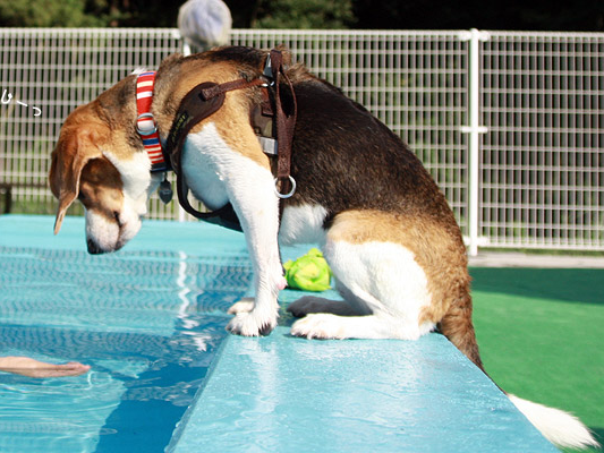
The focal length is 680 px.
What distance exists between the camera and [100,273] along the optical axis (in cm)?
501

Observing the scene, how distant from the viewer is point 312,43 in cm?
857

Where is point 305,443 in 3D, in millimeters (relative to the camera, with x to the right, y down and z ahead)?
(7, 423, 1319)

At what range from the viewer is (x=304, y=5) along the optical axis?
16.4 m

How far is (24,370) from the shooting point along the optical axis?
247 centimetres

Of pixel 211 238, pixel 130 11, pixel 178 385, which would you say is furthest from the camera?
pixel 130 11

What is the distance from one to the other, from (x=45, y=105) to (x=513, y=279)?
236 inches

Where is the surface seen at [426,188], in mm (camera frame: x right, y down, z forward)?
(482, -147, 2624)

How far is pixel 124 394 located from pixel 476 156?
6.26m

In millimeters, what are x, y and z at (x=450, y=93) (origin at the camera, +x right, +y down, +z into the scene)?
(1750, -1570, 8002)

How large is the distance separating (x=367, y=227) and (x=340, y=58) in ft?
19.7

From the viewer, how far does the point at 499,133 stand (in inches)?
312

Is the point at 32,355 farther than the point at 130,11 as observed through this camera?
No

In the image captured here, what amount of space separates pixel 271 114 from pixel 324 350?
95 cm

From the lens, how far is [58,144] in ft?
8.91

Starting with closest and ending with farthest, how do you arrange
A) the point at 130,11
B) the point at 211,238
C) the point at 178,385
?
the point at 178,385, the point at 211,238, the point at 130,11

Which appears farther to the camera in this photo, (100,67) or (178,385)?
(100,67)

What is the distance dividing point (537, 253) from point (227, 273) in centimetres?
523

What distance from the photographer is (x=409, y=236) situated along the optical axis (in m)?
2.46

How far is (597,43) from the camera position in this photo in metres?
7.78

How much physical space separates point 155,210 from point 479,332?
5.26 m

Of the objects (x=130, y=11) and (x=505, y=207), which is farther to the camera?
(x=130, y=11)

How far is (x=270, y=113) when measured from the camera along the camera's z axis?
2.61 meters
